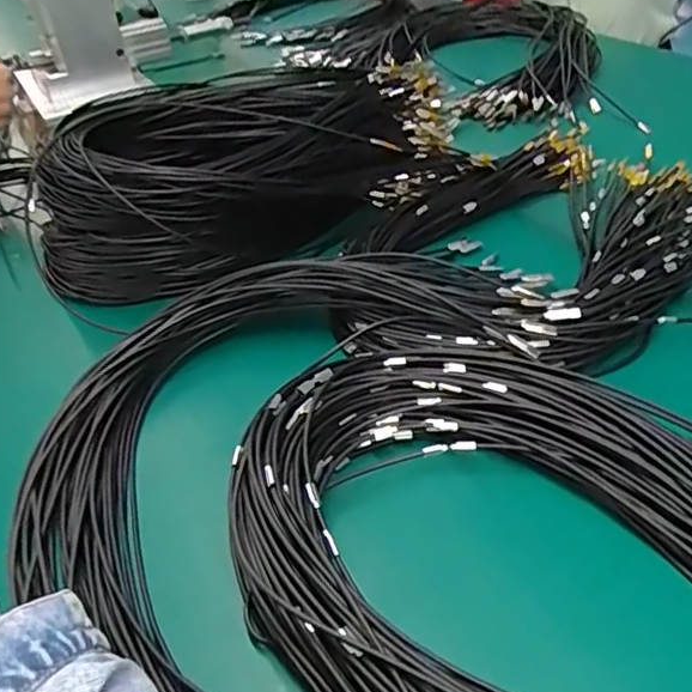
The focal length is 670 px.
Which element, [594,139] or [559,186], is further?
[594,139]

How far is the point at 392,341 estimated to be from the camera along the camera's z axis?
56.7 centimetres

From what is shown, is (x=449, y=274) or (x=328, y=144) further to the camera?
(x=328, y=144)

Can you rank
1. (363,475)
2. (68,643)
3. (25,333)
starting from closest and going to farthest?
(68,643), (363,475), (25,333)

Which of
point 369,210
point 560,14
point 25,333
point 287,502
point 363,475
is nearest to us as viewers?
point 287,502

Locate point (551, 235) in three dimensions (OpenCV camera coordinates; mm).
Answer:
(225, -121, 734)

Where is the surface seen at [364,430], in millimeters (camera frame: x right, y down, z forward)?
(13, 61, 485)

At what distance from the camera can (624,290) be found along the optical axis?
1.949ft

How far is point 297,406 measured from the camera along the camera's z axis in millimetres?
479

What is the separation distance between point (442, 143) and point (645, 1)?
1.026 meters

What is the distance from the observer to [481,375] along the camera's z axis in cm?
51.5

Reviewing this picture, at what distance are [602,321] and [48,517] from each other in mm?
447

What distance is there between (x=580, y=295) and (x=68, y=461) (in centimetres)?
44.3

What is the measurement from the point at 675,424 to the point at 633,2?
1371 millimetres

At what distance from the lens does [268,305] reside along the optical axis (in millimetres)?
614

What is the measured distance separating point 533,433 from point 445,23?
1149 mm

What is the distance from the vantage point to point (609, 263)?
2.100ft

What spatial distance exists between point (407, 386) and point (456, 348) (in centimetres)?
6.3

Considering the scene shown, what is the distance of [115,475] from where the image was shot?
494 mm

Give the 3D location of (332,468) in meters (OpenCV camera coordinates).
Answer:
(-0.010, 0.087, 0.475)

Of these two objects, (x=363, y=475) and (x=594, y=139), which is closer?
(x=363, y=475)

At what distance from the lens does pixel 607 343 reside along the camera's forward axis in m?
0.554

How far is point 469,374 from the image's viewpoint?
520 mm
